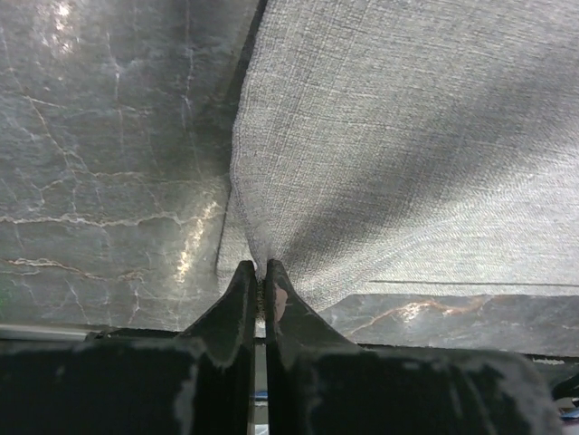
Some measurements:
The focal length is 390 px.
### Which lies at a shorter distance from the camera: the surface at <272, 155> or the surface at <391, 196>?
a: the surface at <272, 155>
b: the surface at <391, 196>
a

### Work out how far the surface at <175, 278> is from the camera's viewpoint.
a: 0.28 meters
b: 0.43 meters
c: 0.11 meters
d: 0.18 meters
d

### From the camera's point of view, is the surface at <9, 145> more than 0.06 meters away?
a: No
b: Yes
b

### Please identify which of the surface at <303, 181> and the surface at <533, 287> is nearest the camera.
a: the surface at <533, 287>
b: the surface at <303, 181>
b

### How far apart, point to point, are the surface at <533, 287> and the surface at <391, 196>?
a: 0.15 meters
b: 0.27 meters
a

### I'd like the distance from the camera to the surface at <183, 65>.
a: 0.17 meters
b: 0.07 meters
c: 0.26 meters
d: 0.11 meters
d

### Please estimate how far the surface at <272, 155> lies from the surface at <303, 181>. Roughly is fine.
0.02 meters

